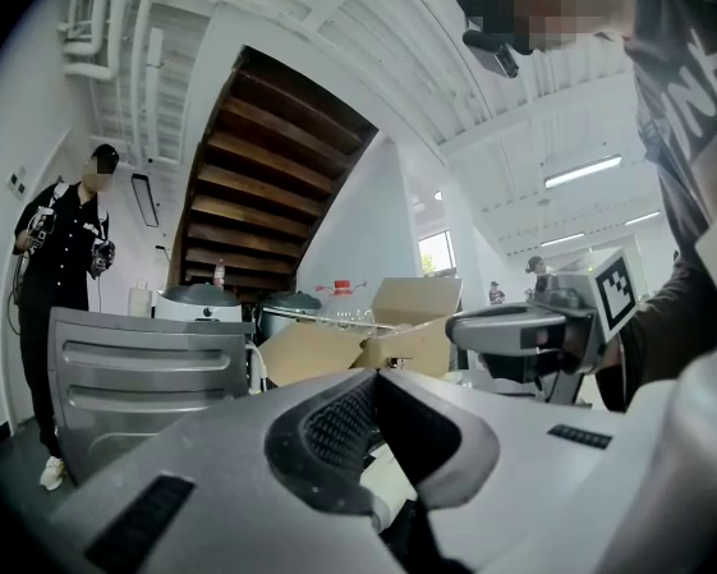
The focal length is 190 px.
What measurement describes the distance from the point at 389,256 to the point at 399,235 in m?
0.175

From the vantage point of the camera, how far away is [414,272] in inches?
50.55

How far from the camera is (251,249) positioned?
206.7cm

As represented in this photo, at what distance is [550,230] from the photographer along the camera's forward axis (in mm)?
3567

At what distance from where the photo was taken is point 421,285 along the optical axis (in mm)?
1182

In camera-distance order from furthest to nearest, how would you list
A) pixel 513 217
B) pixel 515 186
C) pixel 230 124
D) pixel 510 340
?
pixel 513 217 > pixel 515 186 > pixel 230 124 > pixel 510 340

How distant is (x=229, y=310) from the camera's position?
3.688 ft

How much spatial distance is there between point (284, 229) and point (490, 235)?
433.3 cm

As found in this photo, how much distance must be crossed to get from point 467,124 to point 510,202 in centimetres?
216.7

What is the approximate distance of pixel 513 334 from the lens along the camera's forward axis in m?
0.140

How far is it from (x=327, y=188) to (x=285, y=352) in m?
1.679

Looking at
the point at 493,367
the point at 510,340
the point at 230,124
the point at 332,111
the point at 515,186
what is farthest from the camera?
the point at 515,186

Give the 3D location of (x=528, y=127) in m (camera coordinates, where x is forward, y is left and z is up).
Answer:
(1.185, -1.752, 1.665)

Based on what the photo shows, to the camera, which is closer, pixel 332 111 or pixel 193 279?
pixel 193 279

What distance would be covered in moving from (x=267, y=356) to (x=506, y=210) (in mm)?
4305

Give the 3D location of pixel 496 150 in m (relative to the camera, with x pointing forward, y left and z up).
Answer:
(1.728, -1.705, 1.707)

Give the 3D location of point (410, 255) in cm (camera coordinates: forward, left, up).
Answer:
(131.5, -36.9, 22.5)

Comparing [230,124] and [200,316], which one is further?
[230,124]

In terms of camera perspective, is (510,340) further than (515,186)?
No

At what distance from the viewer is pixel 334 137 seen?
4.855 ft

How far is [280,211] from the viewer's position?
189.2 cm

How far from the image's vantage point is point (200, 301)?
0.962m

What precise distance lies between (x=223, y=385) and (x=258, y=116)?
174.9cm
